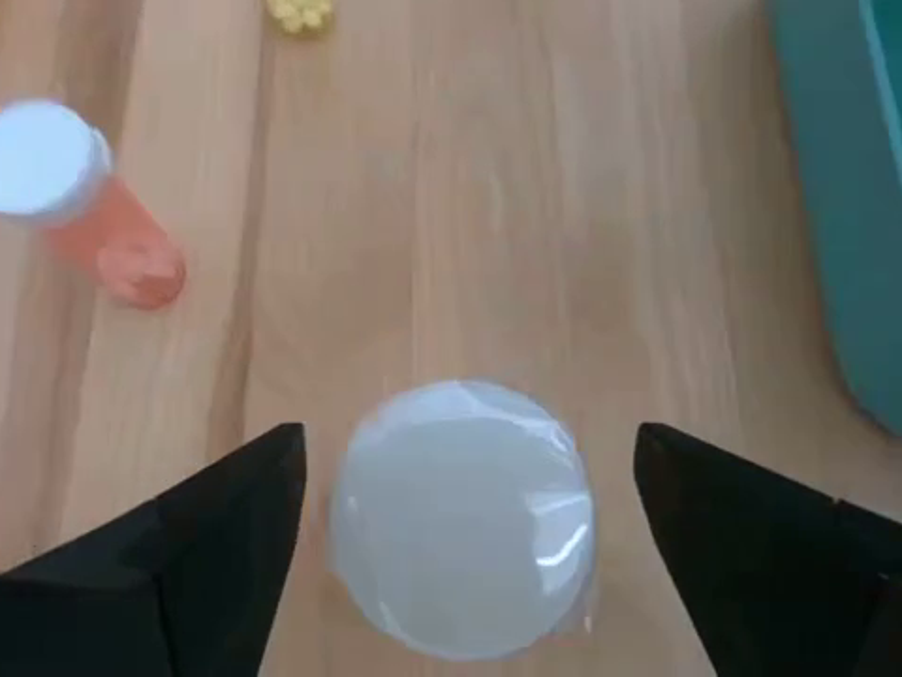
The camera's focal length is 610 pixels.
[request] The white cap seen at (38, 153) would fall on which page of a book spread, right or left, if the image is printed mirrored?
[reply] Right.
[request] To move the white cap seen at (38, 153) closer to the middle of the picture, which way would it have to go, left or right?
[reply] Right.
